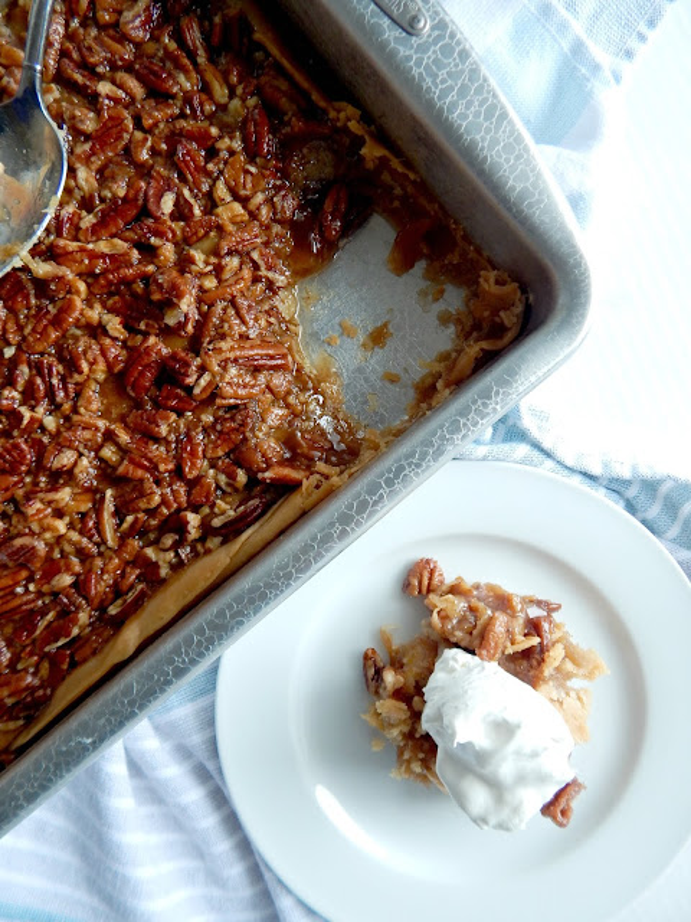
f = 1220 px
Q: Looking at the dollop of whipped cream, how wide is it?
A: 5.0 centimeters.
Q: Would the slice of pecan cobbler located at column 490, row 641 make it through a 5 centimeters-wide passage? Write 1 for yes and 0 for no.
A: 0
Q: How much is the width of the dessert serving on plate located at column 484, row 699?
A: 8.9 centimeters.
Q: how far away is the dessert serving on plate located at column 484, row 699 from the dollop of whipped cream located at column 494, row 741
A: 1.6 centimeters.
